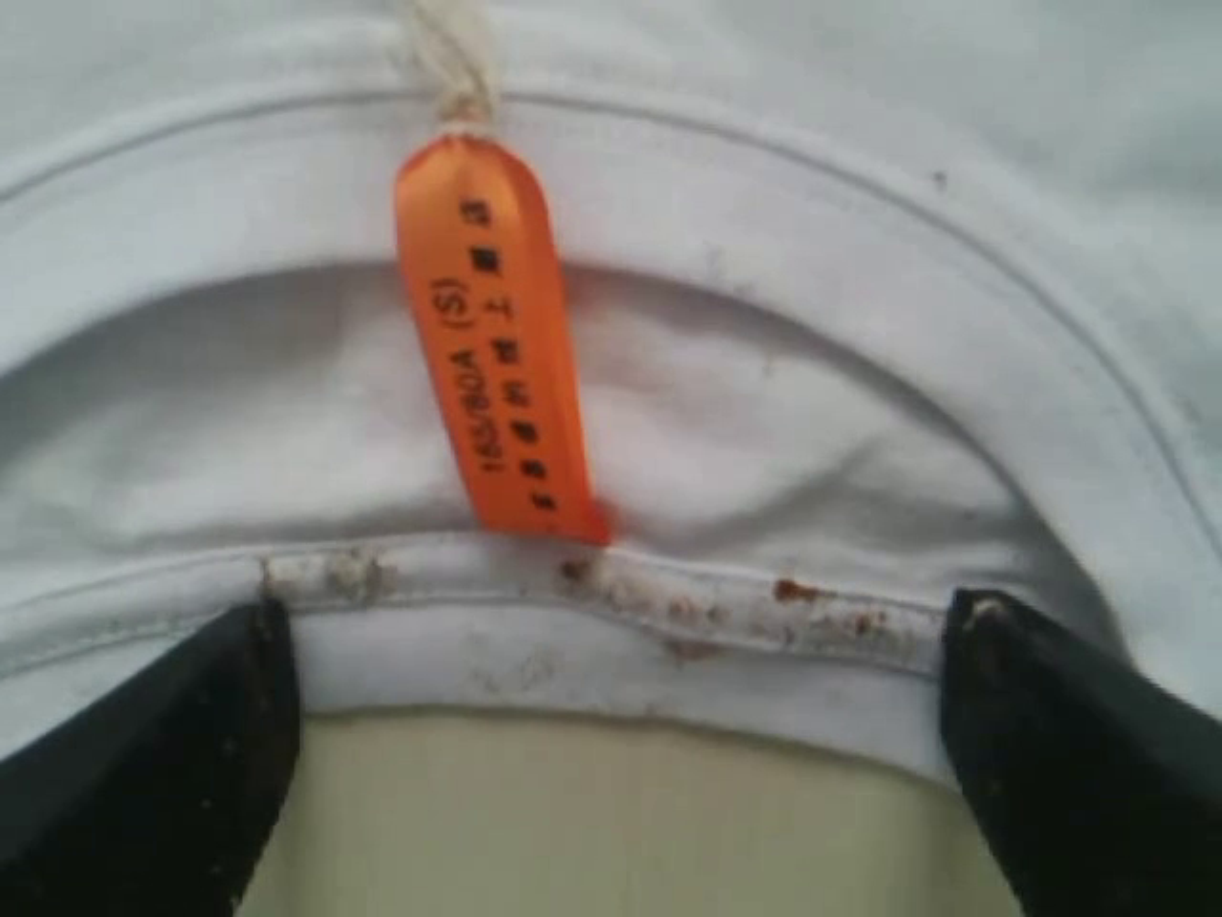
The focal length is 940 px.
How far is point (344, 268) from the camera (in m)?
0.107
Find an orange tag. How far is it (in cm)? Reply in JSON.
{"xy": [478, 249], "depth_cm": 9.3}
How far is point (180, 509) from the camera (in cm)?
11.7
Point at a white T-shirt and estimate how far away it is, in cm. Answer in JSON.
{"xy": [888, 249], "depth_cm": 10.8}
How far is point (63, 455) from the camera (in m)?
0.115
